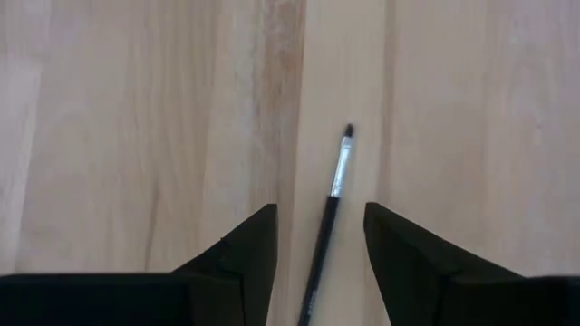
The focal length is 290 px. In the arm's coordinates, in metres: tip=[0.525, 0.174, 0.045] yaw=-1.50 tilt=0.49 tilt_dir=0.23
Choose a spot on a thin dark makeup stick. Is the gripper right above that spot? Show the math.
Thin dark makeup stick: pixel (327, 223)
Spot straight below the gripper: (318, 211)
Error right in the picture: about 0.005 m
Error up in the picture: about -0.005 m
Picture right, in the arm's axes = (cos(yaw), sin(yaw)) = (cos(-1.50), sin(-1.50)) = (0.071, -0.997)
Picture up, in the arm's axes = (-sin(yaw), cos(yaw)) = (0.997, 0.071)
Move = error right * picture right + error up * picture up = 0.005 * (0.071, -0.997) + (-0.005) * (0.997, 0.071) = (-0.005, -0.005) m
New position = tip + move = (0.525, 0.174) + (-0.005, -0.005) = (0.520, 0.169) m
Length of the move = sqrt((-0.005)^2 + (-0.005)^2) = 0.007 m
Lined up (within 0.02 m)? 0.007 < 0.02, so yes
